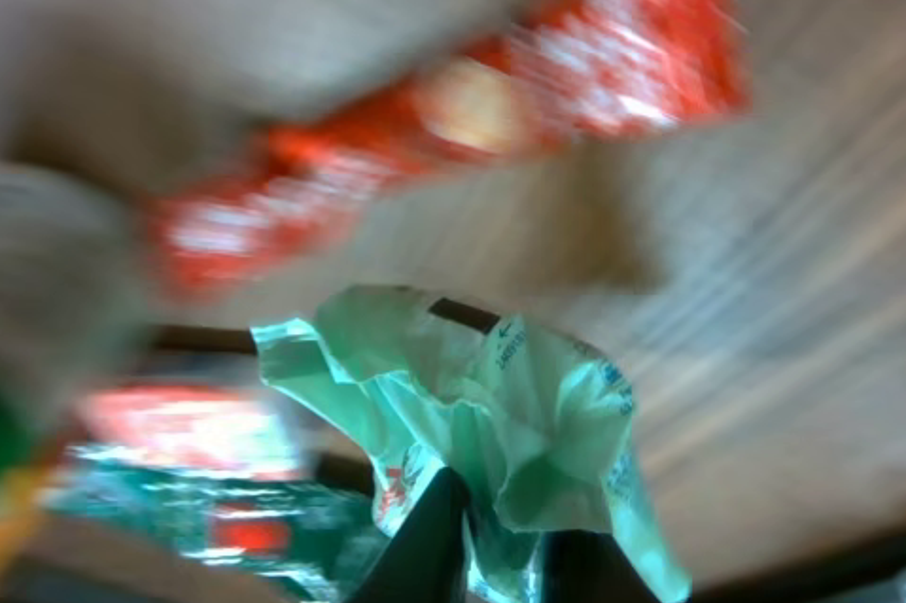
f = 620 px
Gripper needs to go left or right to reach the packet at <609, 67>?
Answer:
right
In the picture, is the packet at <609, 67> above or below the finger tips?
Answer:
above
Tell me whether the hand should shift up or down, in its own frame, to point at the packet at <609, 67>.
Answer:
up
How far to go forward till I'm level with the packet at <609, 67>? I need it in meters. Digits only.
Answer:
0.055
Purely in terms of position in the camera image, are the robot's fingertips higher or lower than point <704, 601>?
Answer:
higher
